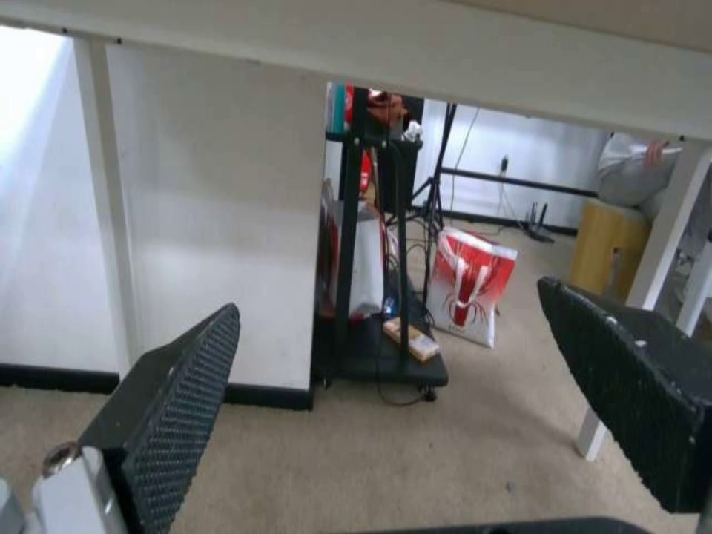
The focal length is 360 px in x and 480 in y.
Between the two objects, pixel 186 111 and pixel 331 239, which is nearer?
pixel 186 111

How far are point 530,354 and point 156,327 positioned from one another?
4.300 feet

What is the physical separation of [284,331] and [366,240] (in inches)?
13.48

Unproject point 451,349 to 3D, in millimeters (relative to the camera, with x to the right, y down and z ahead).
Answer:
(347, 219, 1365)

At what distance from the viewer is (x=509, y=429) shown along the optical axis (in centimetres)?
106.0

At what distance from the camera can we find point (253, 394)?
98.0 cm

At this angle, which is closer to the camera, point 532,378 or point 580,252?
point 532,378

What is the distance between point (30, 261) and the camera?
846 millimetres

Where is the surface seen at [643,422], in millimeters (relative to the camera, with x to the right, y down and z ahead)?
(59, 24, 75)

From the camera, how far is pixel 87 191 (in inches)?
31.92

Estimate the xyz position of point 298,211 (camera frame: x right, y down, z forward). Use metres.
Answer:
(-0.143, -0.107, 0.851)

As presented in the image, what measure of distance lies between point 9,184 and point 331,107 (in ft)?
2.476

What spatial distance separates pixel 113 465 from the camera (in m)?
0.066

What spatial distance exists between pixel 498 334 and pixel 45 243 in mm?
1512

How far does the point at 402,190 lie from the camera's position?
98.7 cm

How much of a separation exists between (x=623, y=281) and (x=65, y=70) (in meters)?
2.333

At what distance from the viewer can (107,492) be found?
6.4cm

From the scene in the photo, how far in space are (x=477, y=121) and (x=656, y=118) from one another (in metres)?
2.813

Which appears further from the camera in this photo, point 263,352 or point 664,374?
point 263,352

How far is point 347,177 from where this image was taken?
96.0 cm

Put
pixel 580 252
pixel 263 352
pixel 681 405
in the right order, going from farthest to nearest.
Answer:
pixel 580 252 → pixel 263 352 → pixel 681 405

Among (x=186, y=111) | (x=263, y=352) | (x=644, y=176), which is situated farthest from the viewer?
(x=644, y=176)

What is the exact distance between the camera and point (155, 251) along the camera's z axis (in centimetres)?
85.4
